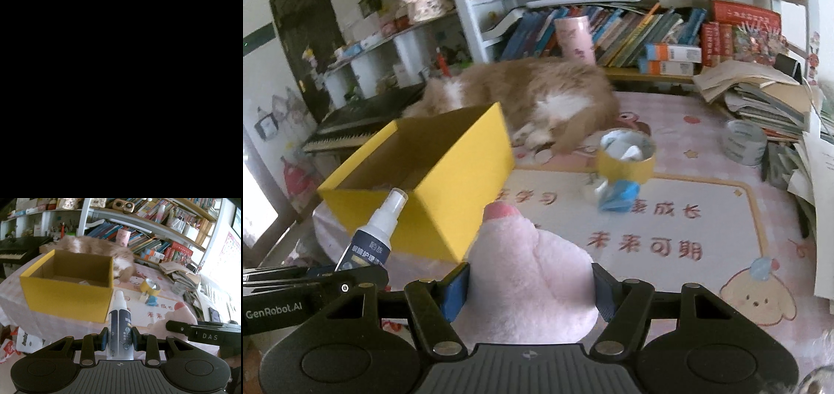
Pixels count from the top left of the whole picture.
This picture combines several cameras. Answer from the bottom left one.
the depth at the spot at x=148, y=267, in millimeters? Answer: The spot at x=148, y=267 sits about 748 millimeters away.
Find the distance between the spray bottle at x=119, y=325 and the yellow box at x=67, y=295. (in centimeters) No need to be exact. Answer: It's about 16 centimeters.
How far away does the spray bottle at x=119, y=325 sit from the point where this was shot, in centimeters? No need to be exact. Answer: I'd say 13 centimeters.
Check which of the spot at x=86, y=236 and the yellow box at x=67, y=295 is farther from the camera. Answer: That's the spot at x=86, y=236.
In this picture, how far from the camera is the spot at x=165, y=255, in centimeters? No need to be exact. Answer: It's roughly 77 centimeters from the lens.
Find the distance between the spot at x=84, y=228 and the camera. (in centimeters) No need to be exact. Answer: Looks like 62 centimeters.
